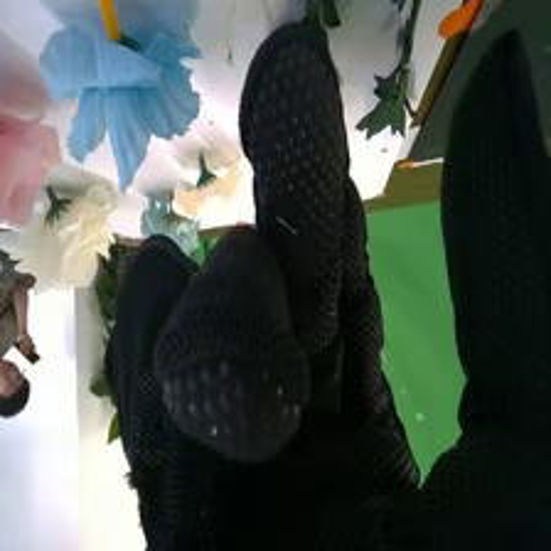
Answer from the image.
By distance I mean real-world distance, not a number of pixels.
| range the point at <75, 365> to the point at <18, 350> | 43 centimetres |
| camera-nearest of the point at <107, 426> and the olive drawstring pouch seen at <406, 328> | Not in frame |
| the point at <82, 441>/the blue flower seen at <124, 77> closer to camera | The blue flower seen at <124, 77> |
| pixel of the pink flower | <23, 161> |
